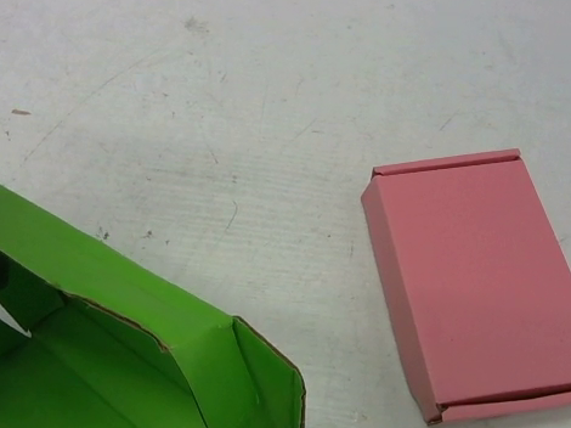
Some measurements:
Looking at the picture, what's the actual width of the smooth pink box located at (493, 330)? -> 0.084 m
